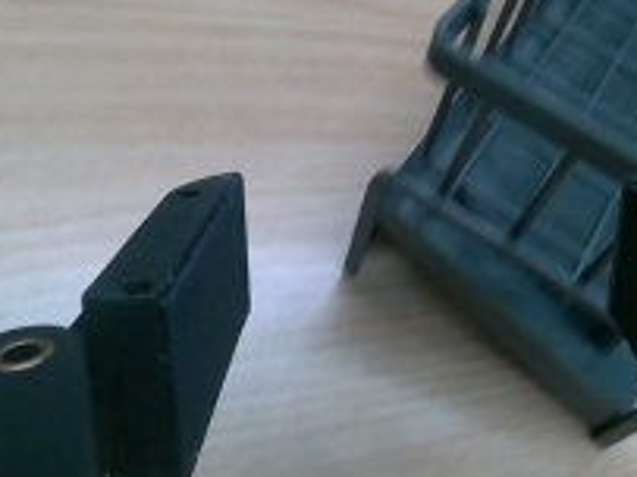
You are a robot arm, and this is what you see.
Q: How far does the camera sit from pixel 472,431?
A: That's 20.1 centimetres.
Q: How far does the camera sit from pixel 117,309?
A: That's 7.4 centimetres.
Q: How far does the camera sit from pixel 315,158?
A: That's 24.0 centimetres.
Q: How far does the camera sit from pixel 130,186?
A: That's 22.4 centimetres.
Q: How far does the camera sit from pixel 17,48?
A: That's 24.6 centimetres.
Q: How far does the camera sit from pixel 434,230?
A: That's 19.1 centimetres.
